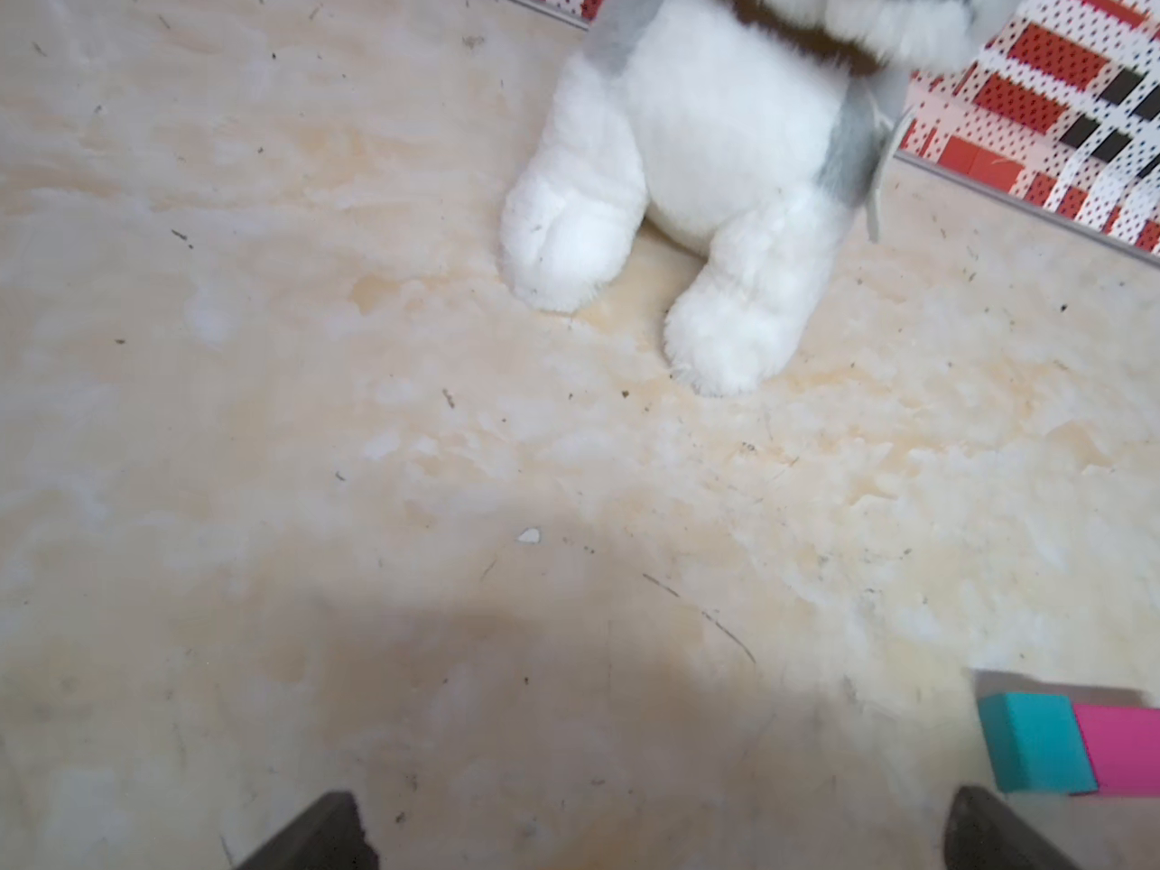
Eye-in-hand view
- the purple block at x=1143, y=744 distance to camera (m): 0.223
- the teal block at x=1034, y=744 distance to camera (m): 0.210
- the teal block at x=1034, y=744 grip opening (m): 0.033
